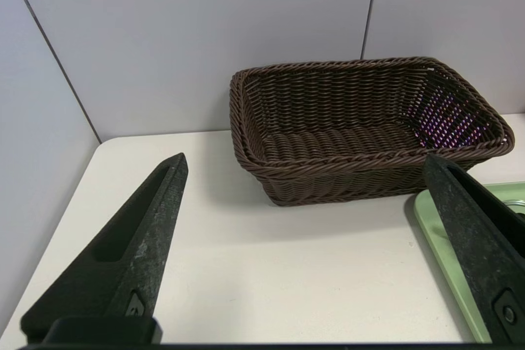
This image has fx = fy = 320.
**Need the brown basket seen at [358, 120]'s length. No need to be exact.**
I make the brown basket seen at [358, 120] about 30 centimeters.

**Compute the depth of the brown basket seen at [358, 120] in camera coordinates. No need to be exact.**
The depth is 48 centimeters.

